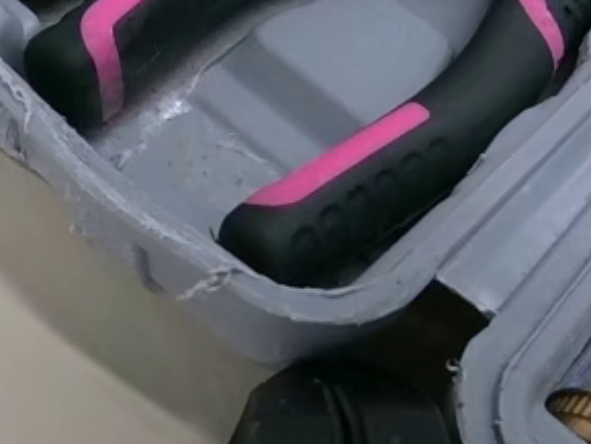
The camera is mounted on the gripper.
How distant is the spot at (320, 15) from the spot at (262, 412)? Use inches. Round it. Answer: 3 inches.
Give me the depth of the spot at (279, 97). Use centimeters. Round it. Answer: 12 centimeters.
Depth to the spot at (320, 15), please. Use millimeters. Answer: 125 millimeters.
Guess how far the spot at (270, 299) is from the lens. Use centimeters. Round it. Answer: 8 centimeters.
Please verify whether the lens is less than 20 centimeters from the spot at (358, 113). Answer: Yes.
